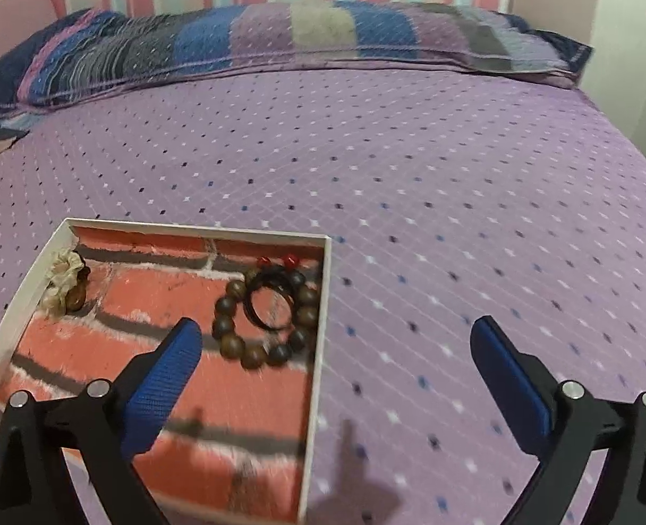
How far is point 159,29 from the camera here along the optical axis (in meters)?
0.749

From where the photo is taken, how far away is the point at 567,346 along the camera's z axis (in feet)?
0.801

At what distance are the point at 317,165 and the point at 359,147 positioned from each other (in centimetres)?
7.9

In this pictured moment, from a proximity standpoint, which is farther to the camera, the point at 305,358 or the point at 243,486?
the point at 305,358

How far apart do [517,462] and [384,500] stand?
4.16 inches

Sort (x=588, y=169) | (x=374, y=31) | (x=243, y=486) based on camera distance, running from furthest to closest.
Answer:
1. (x=374, y=31)
2. (x=588, y=169)
3. (x=243, y=486)

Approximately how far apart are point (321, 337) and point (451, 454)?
13.4 cm

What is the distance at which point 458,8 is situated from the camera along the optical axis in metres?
0.909

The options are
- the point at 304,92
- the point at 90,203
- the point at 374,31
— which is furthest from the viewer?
the point at 374,31

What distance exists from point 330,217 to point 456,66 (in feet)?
2.348

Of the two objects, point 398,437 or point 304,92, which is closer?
point 398,437

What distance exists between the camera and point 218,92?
63.3 cm

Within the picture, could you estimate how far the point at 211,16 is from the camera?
2.666 ft

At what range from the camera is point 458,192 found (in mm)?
392

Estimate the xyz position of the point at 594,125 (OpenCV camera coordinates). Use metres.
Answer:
(0.722, -0.342, 0.590)

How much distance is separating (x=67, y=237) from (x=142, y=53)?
26.85 inches

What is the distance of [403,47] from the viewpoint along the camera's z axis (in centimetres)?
70.9

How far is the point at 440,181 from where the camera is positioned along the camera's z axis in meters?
0.407

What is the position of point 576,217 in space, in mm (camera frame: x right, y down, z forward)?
(357, -53, 359)

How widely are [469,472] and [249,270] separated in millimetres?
250

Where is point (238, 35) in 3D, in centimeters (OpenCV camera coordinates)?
(-22.6, -57.5, 67.9)

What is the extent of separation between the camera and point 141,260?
32.0 centimetres

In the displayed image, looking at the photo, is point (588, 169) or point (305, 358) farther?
point (588, 169)
